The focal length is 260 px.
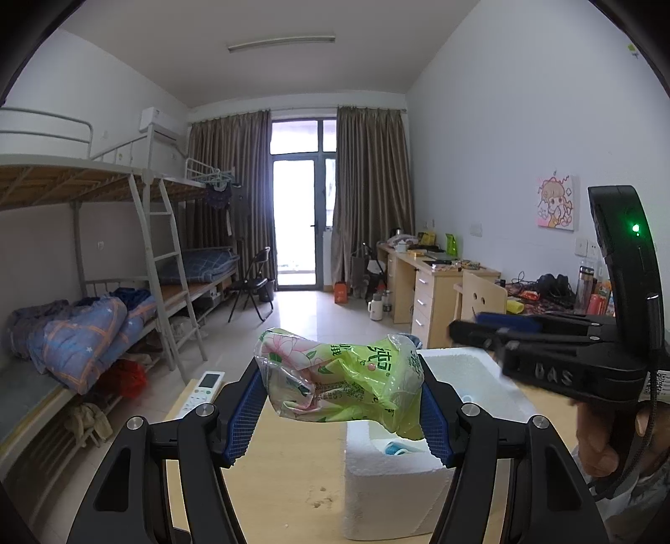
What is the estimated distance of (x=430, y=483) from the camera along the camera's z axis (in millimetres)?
137

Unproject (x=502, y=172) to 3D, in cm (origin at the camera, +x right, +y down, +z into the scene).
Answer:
(118.9, -85.5, 142.6)

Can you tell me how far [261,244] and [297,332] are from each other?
1640mm

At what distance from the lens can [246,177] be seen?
3.21m

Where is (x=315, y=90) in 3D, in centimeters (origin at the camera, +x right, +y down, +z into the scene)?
(-32.5, -300.1, 297.9)

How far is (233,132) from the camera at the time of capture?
3025 mm

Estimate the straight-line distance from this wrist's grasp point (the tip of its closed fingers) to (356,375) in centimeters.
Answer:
4.1

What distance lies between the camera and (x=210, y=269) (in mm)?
2760

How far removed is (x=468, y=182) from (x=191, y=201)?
363.2 cm

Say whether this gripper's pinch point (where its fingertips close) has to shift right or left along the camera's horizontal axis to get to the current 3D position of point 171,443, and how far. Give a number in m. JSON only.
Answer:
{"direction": "left", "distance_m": 0.050}

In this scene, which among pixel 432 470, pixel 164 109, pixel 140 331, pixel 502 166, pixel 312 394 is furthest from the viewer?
pixel 164 109

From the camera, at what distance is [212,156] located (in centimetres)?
311.1

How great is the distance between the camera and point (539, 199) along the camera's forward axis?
110.5 centimetres

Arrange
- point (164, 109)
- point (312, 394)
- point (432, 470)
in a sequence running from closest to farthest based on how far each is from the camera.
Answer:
point (312, 394) < point (432, 470) < point (164, 109)

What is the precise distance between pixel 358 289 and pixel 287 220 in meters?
1.44

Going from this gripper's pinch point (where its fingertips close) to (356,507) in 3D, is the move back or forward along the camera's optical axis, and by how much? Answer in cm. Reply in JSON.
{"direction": "forward", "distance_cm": 1.9}

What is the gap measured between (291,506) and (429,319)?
5.296 ft

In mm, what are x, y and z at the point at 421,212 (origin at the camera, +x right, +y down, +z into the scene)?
(1111, -1043, 3176)

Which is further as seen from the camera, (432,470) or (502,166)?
(502,166)

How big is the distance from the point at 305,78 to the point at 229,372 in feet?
11.99

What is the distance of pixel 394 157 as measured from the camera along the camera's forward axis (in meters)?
3.25

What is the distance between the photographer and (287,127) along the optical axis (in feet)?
10.63

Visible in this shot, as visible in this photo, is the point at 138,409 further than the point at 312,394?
Yes

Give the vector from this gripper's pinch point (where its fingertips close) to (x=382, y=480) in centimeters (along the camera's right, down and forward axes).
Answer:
(3.1, 9.1, 0.6)

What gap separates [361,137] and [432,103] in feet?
3.82

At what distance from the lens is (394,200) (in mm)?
3400

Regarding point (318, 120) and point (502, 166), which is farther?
point (318, 120)
